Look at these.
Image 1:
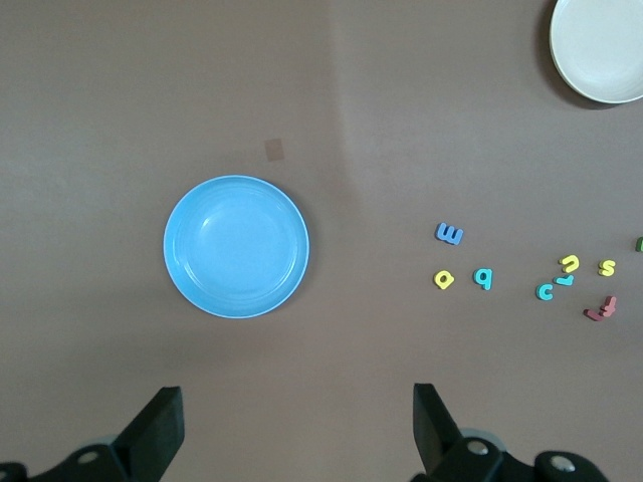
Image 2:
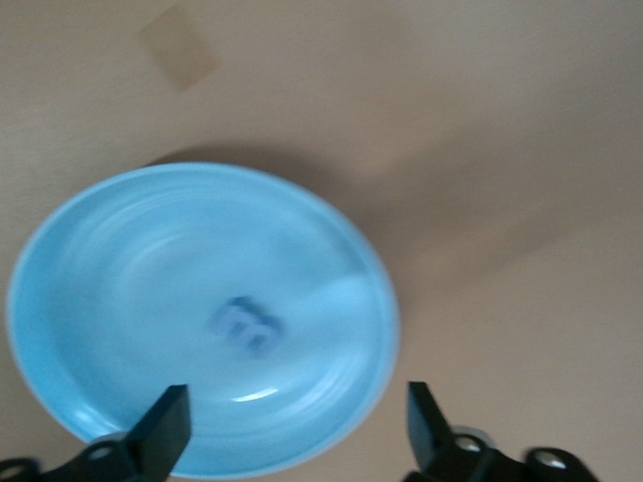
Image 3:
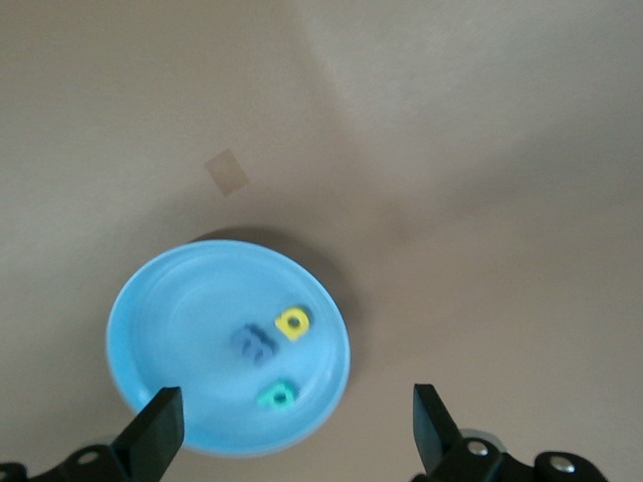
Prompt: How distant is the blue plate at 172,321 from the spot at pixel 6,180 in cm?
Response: 17.0

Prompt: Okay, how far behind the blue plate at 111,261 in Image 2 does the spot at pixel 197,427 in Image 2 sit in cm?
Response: 4.6

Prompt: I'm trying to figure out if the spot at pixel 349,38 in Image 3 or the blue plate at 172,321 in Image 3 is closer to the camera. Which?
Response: spot at pixel 349,38 in Image 3

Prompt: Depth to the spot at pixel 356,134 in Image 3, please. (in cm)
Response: 29.5

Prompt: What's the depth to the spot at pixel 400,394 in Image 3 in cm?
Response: 35.9

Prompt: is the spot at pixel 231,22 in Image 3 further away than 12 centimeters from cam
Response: Yes

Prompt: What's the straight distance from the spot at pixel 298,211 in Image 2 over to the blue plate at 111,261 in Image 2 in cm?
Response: 10.3

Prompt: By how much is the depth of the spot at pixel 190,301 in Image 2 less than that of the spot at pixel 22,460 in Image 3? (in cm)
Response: 16.0

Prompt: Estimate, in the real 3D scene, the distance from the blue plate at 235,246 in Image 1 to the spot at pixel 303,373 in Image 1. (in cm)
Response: 21.5

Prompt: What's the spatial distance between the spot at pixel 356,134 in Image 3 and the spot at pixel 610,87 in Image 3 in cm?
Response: 19.1

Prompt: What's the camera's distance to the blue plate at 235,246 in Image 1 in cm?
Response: 55.4

